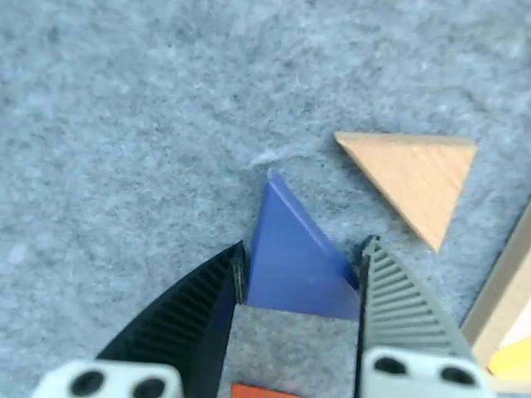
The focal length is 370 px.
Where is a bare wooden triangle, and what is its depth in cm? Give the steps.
Pixel: (411, 177)
Edges: (382, 195), (450, 137)
Apparent size = √((450 - 382)² + (195 - 137)²) = 89 px
Physical size ≈ 2.2 cm
Depth = focal length × physical size / apparent size = 370 × 2.2 / 89 = 9.1 cm
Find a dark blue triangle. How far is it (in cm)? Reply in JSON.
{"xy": [294, 269], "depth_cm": 11.4}
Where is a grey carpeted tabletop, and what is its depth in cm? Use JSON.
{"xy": [125, 124], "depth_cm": 9.9}
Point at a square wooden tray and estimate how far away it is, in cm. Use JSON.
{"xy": [498, 290], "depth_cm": 11.9}
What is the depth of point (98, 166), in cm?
10.6
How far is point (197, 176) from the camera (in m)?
0.106
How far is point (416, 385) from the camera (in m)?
0.070
